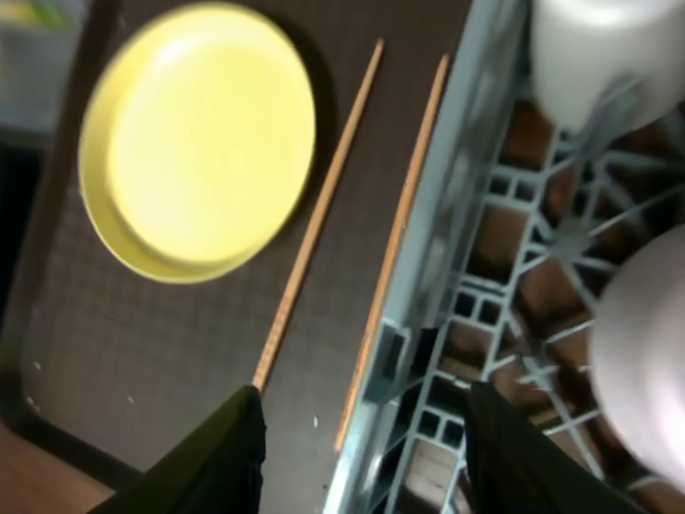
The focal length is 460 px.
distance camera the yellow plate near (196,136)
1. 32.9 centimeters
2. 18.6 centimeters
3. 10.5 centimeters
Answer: 1.
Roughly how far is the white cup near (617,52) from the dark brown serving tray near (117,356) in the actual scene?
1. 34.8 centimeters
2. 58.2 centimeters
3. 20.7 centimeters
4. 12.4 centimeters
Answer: 1.
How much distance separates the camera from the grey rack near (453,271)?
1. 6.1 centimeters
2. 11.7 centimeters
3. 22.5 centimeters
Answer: 3.
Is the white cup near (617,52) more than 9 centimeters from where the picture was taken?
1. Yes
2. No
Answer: 1.
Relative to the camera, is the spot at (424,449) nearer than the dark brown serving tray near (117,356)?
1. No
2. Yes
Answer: 2.
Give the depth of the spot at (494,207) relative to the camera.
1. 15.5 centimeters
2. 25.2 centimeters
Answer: 2.
